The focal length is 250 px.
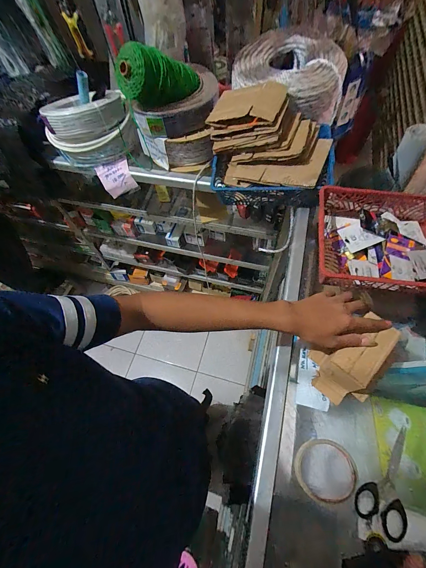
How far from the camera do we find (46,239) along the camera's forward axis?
60.47 inches

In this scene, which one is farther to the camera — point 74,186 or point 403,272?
point 74,186

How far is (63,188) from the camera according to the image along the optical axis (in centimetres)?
101.4

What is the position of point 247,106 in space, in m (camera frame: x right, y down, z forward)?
(0.079, -0.403, 0.580)

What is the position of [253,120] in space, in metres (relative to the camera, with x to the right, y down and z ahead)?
(0.093, -0.377, 0.588)

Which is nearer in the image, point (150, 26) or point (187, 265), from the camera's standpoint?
point (150, 26)

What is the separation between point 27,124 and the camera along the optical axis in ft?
2.673

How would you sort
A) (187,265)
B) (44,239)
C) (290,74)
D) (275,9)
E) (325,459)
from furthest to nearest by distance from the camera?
(44,239), (187,265), (275,9), (290,74), (325,459)

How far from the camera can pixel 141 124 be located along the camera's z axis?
69.0 centimetres

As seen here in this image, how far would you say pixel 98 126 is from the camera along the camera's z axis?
72.9 centimetres

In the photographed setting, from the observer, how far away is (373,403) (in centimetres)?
56.9

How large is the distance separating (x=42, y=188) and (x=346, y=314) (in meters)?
1.145

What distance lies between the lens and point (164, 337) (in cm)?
164.6

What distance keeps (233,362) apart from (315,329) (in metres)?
1.181

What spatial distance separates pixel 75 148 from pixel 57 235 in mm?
883

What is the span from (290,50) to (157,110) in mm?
424

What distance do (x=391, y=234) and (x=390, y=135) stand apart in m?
2.108

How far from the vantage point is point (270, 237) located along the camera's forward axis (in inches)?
37.20

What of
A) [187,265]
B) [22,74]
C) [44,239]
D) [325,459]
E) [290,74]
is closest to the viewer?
[325,459]

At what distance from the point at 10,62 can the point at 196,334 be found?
1.459 meters

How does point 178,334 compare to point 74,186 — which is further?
point 178,334

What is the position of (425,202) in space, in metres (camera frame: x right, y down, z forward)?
(0.473, -0.181, 0.567)

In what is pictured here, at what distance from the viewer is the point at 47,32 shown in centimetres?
86.0
